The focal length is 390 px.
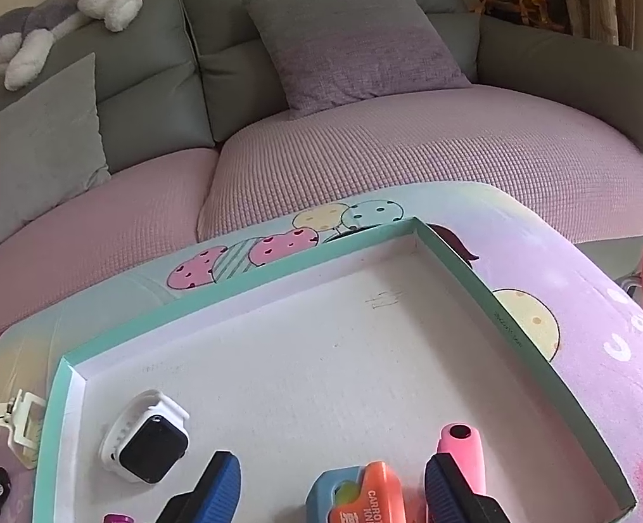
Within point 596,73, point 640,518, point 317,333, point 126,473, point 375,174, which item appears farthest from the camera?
point 596,73

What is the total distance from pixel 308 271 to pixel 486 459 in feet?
0.562

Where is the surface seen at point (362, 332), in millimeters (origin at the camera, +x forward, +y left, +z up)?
(236, -25, -43)

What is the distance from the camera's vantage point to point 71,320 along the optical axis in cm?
34.5

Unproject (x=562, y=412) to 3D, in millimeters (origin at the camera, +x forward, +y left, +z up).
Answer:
(148, -115, -64)

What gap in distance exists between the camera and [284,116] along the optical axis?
81.4cm

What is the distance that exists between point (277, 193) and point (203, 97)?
1.936 feet

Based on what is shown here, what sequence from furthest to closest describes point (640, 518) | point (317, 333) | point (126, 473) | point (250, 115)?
point (250, 115) → point (317, 333) → point (126, 473) → point (640, 518)

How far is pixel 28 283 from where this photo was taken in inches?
18.74

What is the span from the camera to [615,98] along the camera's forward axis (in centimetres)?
55.4

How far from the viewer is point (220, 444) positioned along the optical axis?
7.58 inches

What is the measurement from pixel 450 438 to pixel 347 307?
0.135m

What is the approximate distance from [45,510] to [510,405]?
275 mm

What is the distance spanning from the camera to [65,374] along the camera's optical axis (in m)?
0.242

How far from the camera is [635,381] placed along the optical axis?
16.1cm

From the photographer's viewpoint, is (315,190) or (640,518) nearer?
(640,518)

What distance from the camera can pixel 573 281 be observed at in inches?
9.37

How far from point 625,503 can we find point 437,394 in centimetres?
11.3

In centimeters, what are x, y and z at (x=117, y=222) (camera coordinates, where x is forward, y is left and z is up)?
(54.9, 31.3, 7.6)

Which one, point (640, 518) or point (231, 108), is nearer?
point (640, 518)

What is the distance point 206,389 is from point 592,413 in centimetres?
22.6

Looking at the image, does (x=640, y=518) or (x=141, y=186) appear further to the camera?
(x=141, y=186)

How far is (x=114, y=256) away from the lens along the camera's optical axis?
0.467m
